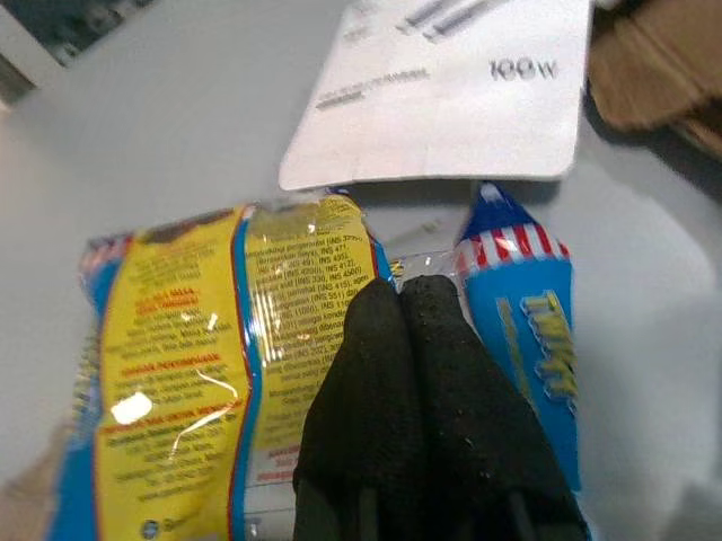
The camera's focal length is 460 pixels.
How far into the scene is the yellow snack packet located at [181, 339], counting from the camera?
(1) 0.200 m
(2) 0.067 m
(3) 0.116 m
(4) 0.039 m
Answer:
(3)
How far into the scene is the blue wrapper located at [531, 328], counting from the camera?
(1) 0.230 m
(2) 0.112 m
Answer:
(2)
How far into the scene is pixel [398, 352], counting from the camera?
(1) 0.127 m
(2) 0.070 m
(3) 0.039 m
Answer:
(2)
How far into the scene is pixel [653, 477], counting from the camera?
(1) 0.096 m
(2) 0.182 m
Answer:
(1)
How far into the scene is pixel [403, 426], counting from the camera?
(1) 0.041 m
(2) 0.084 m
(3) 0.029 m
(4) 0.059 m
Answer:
(4)
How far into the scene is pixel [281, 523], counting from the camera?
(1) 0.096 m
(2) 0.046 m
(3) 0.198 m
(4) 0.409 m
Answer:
(1)
